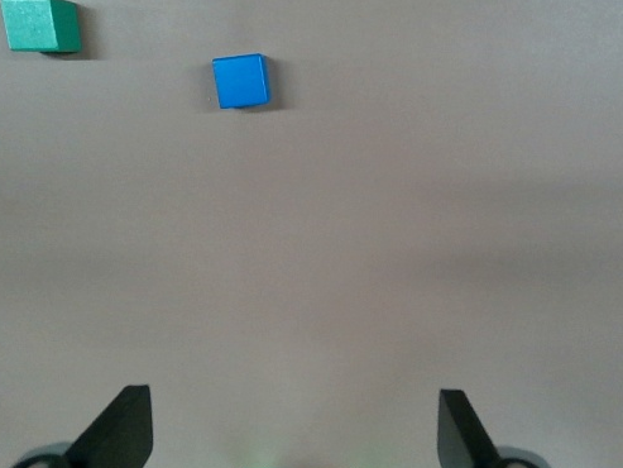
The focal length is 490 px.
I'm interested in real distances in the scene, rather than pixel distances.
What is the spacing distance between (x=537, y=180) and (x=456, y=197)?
0.320 ft

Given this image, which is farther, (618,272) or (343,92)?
(618,272)

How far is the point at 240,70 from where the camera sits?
47.8 centimetres

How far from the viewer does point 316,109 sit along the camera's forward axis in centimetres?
54.5

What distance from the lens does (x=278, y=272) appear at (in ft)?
1.989

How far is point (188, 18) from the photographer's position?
0.518 m

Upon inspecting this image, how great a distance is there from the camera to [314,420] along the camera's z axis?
0.674 m

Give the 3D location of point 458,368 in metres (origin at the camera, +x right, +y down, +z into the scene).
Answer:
(0.195, 0.179, 0.645)

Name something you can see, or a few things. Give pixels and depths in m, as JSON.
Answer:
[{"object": "green cube", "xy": [39, 24], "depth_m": 0.475}]

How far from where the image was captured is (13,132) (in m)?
0.559

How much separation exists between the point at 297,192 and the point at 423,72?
0.196 meters

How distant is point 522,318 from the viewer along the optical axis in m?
0.620

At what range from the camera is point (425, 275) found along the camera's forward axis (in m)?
0.604

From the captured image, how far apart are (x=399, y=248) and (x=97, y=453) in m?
0.502

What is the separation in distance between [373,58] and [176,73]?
0.216 m

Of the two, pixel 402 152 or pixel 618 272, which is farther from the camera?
pixel 618 272

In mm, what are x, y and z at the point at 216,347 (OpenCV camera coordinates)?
(-122, 146, 641)

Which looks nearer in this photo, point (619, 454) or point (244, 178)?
point (244, 178)
